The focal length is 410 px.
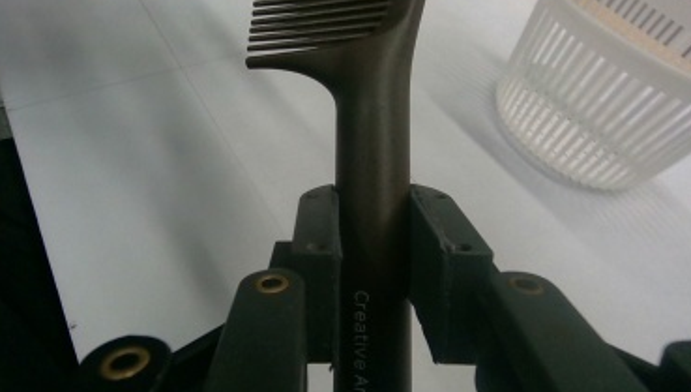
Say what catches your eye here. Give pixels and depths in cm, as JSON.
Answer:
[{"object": "teeth", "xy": [317, 19], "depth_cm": 8.9}]

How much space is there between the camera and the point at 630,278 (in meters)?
0.25

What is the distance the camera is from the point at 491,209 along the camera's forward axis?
26.0 cm

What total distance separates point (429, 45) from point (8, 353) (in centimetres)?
35.1

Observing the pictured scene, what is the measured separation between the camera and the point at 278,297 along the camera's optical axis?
2.63 inches

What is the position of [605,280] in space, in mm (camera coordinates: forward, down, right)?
(244, 50, 154)

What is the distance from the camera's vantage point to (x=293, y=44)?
0.09 metres

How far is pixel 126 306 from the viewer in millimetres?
188

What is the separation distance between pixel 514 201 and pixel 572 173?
0.05m

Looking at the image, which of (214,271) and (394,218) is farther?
(214,271)

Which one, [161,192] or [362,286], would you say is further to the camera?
[161,192]

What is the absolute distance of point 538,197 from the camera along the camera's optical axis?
272 mm

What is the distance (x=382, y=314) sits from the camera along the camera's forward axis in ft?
0.28

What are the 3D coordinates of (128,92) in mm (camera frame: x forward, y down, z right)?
(263, -68, -143)

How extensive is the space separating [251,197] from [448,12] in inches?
10.98

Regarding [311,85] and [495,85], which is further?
[495,85]

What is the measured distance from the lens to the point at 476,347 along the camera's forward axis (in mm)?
74

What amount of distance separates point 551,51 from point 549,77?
1.6 centimetres
